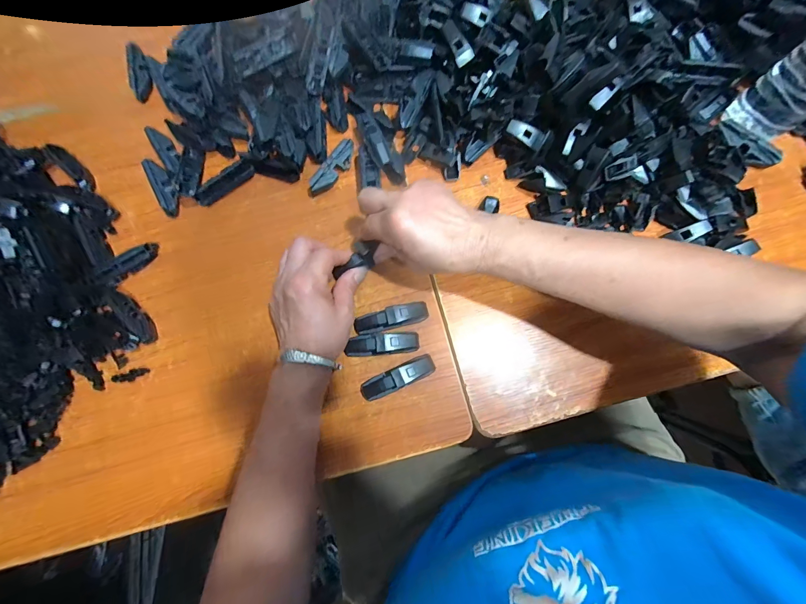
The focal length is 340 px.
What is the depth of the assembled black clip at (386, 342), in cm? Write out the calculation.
Opposite edges: (345, 347), (418, 340)
Physical span ≈ 7.4 cm
Span in the image = √((418 − 345)² + (347 − 340)²) = 73 px
Depth = focal length × physical span / span in the image = 340 × 7.4 / 73 = 34.5 cm
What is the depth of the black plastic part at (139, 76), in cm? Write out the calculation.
Opposite edges: (132, 42), (145, 102)
Physical span ≈ 7.6 cm
Span in the image = √((145 − 132)² + (102 − 42)²) = 61 px
Depth = focal length × physical span / span in the image = 340 × 7.6 / 61 = 42.4 cm
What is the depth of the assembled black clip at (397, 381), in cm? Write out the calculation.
Opposite edges: (361, 394), (433, 362)
Physical span ≈ 7.8 cm
Span in the image = √((433 − 361)² + (394 − 362)²) = 79 px
Depth = focal length × physical span / span in the image = 340 × 7.8 / 79 = 33.6 cm
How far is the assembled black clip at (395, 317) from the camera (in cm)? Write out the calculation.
Opposite edges: (353, 326), (427, 308)
Physical span ≈ 7.7 cm
Span in the image = √((427 − 353)² + (326 − 308)²) = 76 px
Depth = focal length × physical span / span in the image = 340 × 7.7 / 76 = 34.4 cm
